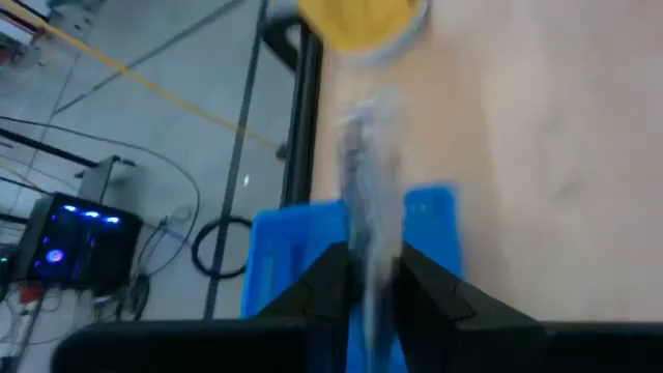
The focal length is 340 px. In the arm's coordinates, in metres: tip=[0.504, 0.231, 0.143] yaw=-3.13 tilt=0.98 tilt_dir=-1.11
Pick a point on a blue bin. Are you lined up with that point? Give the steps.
Blue bin: at (280, 259)
Spot straight below the gripper: (469, 305)
Error right in the image ~ -0.123 m
Error up in the image ~ 0.039 m
Image right, in the arm's axes = (cos(yaw), sin(yaw)) = (cos(-3.13), sin(-3.13)) = (-1.000, -0.012)
Image up, in the arm's axes = (-sin(yaw), cos(yaw)) = (0.012, -1.000)
Move = error right * image right + error up * image up = -0.123 * (-1.000, -0.012) + 0.039 * (0.012, -1.000) = (0.123, -0.038) m
New position = tip + move = (0.504, 0.231) + (0.123, -0.038) = (0.627, 0.193) m
Distance to move = sqrt(0.123**2 + (-0.038)**2) = 0.129 m
Lined up (within 0.02 m)? 0.129 >= 0.02, so no
